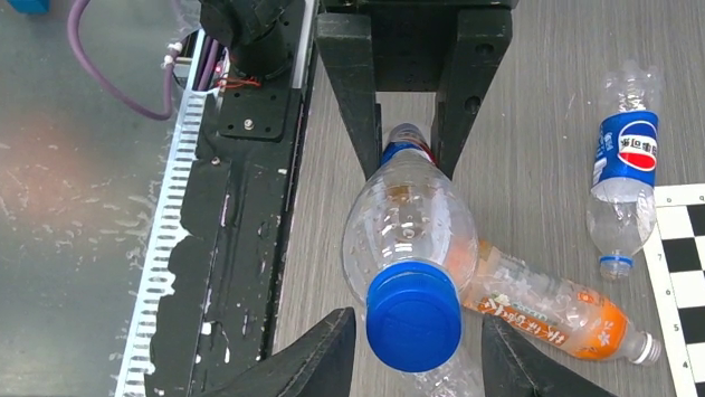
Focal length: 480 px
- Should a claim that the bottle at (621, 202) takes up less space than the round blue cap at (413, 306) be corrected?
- Yes
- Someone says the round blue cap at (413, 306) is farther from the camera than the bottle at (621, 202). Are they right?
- No
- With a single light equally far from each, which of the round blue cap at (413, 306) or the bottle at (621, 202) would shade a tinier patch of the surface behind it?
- The round blue cap
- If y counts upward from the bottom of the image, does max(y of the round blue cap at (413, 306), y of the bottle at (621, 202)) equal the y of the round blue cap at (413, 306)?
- No
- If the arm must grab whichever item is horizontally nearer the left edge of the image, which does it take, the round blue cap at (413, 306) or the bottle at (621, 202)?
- The round blue cap
